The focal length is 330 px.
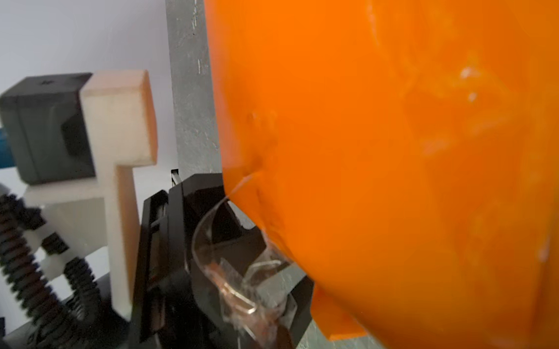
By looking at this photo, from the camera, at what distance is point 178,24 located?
45.6 centimetres

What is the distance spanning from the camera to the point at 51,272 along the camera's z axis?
0.136 meters

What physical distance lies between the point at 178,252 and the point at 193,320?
0.027 metres

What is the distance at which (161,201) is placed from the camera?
194 millimetres

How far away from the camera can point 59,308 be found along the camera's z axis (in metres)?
0.125

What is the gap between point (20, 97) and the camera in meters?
0.101

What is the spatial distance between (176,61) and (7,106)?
0.430 meters

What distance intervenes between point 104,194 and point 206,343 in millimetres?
68

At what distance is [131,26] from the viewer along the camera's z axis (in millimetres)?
514

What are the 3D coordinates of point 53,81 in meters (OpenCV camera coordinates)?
(-0.081, -0.031, 0.114)

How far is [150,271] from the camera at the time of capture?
145 millimetres

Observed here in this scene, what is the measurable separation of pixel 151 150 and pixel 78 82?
0.107ft

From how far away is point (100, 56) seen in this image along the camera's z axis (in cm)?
51.2

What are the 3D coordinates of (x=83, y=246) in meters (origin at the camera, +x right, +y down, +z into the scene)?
(-0.083, 0.028, 0.138)

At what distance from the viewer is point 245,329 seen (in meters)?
0.122

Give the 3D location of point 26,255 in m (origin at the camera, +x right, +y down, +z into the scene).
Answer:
(-0.089, 0.026, 0.115)

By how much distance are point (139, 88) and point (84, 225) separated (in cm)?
6.2
